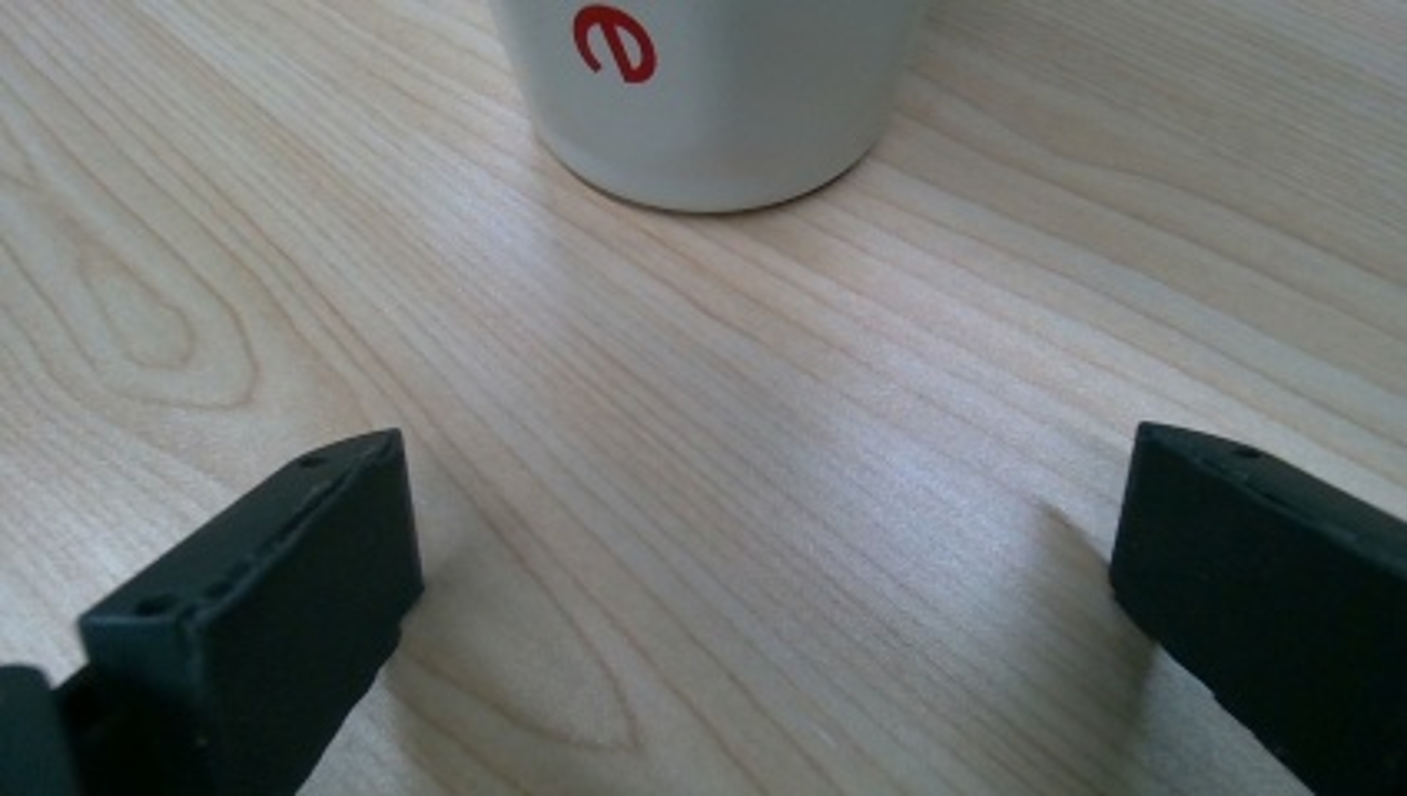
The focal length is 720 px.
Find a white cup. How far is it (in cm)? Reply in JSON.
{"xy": [711, 101], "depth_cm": 9.7}
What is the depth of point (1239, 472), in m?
0.065
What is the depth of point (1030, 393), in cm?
10.6
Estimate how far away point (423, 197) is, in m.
0.122
